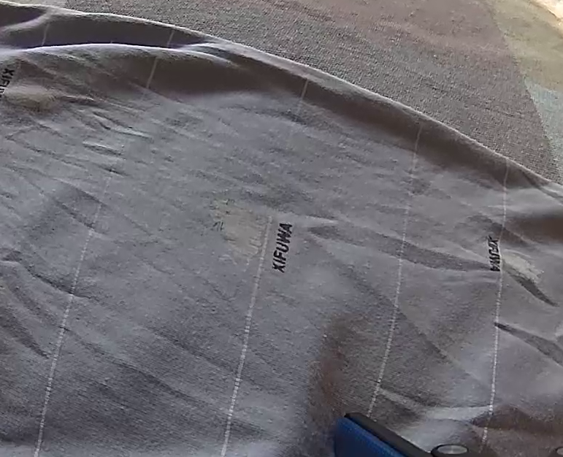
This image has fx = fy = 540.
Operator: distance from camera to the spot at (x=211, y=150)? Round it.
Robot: The spot at (x=211, y=150) sits about 19 cm away.
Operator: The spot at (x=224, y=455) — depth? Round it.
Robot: Maybe 13 cm.
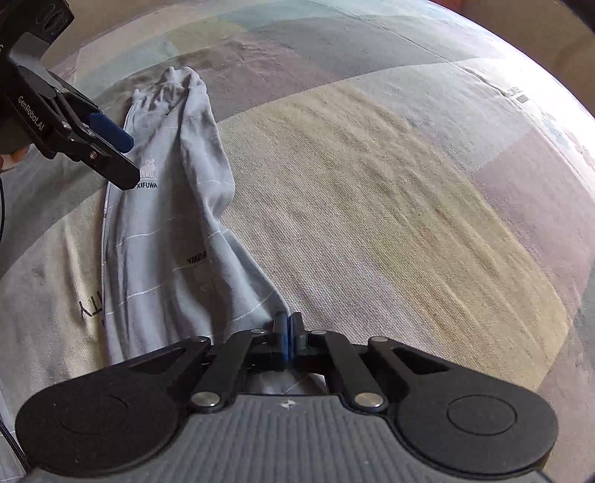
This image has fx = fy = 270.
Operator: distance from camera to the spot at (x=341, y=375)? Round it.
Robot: The spot at (x=341, y=375) sits about 7 cm away.
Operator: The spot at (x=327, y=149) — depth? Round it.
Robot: Maybe 22 cm.
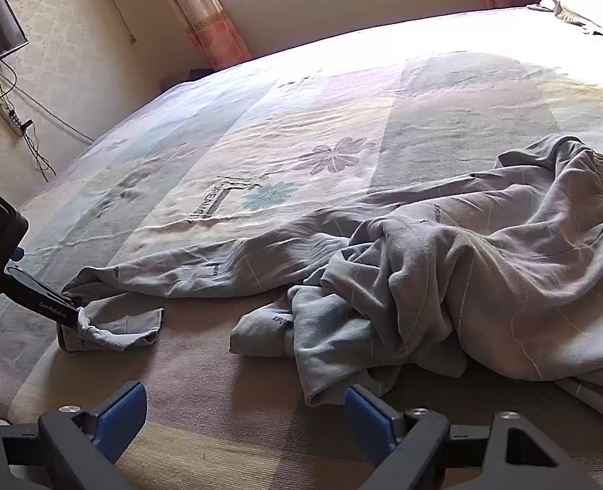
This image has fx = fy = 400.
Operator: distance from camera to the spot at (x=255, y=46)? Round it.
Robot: The spot at (x=255, y=46) sits about 258 cm away.
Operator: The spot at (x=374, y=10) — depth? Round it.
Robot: Maybe 220 cm.
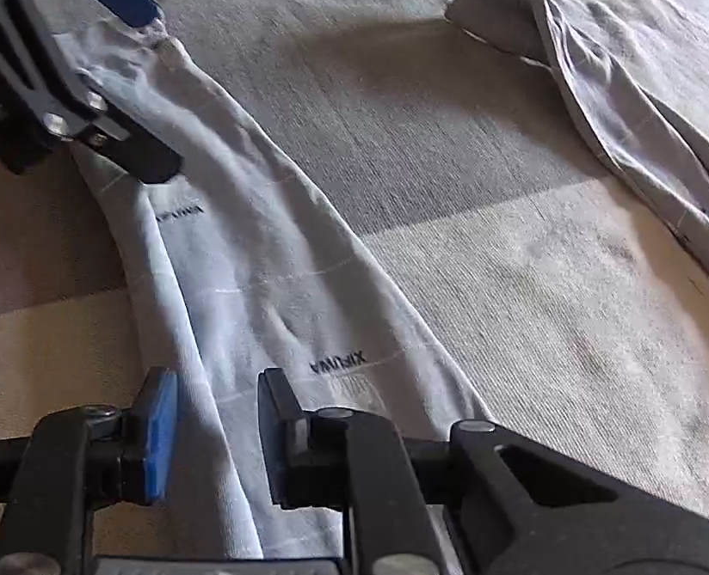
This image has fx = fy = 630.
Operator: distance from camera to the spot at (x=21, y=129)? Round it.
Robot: The spot at (x=21, y=129) sits about 15 cm away.
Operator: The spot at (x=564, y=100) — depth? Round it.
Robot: Maybe 35 cm.
